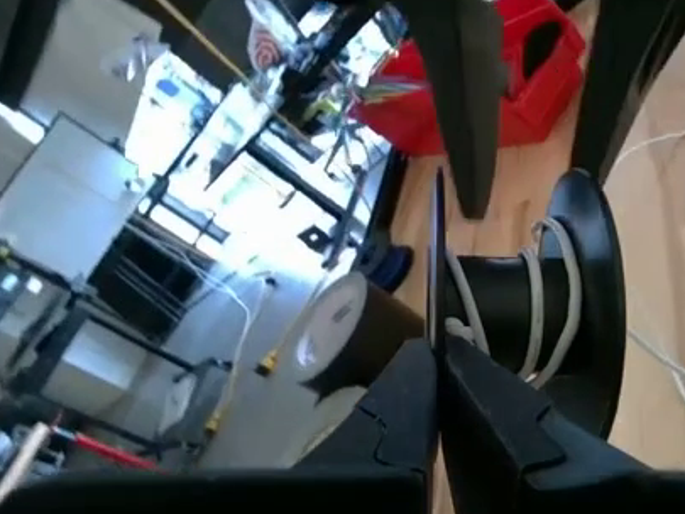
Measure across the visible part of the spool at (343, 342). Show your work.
True size ~ 10.1 cm
Edge pixels: (301, 384), (390, 296)
Size in pixels = sqrt((390 - 301)**2 + (384 - 296)**2) = 125 px
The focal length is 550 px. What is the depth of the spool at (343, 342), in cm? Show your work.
Depth = focal length * true size / size in pixels = 550 * 10.1 / 125 = 44.4 cm
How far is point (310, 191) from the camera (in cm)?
324.3
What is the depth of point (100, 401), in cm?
404.1
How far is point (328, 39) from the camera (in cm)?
218.7
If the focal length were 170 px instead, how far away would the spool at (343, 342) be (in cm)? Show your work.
Depth = focal length * true size / size in pixels = 170 * 10.1 / 125 = 13.7 cm
